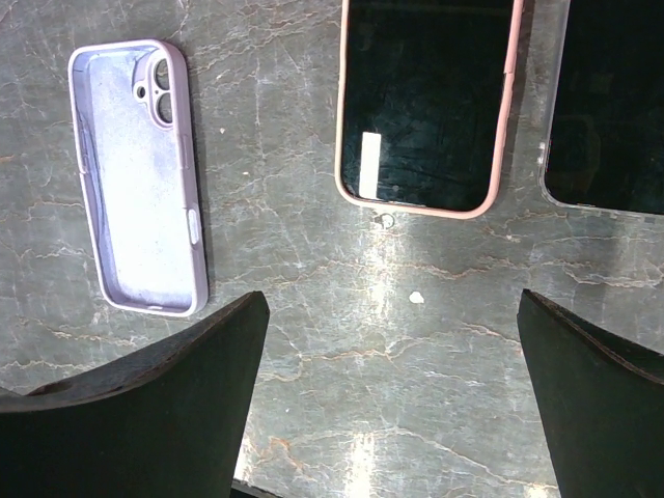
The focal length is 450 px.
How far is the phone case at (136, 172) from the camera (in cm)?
26.0
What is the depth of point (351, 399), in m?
0.249
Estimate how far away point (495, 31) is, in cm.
17.9
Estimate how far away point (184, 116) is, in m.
0.241
